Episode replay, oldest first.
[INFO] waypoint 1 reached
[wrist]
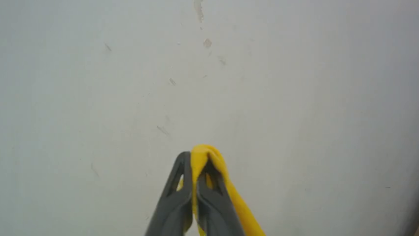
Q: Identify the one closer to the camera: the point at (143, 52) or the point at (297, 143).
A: The point at (143, 52)
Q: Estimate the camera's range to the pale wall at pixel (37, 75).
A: Roughly 377 mm
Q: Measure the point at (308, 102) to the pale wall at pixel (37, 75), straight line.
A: Roughly 527 mm
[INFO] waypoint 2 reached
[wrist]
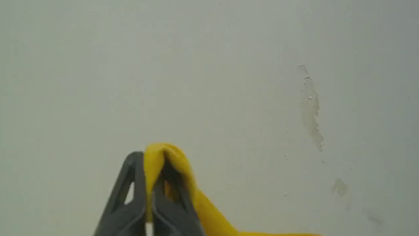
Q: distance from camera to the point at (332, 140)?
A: Roughly 306 mm
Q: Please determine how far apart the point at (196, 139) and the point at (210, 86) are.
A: Roughly 48 mm
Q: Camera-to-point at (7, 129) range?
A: Roughly 244 mm
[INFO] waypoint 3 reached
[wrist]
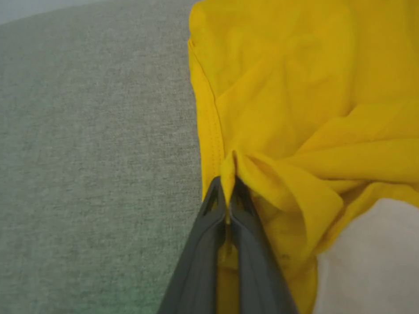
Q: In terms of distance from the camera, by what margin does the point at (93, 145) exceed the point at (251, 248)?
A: Roughly 58 mm
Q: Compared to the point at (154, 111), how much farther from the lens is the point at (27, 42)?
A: Roughly 60 mm
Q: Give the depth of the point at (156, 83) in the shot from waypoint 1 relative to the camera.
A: Roughly 436 mm
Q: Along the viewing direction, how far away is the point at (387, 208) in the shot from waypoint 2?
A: Roughly 302 mm
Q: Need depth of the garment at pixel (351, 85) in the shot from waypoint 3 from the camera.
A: Roughly 104 mm
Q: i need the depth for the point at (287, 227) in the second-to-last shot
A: Roughly 277 mm
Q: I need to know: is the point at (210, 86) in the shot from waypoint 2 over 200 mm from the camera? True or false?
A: True
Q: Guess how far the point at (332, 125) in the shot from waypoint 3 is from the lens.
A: Roughly 99 mm
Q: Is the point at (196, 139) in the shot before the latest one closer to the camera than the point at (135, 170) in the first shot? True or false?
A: True
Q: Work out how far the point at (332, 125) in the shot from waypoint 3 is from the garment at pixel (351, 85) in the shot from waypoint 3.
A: Roughly 28 mm
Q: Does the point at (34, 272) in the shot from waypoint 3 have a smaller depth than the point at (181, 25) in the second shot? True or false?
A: True
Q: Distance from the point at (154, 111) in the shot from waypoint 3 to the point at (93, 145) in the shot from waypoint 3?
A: Roughly 36 mm
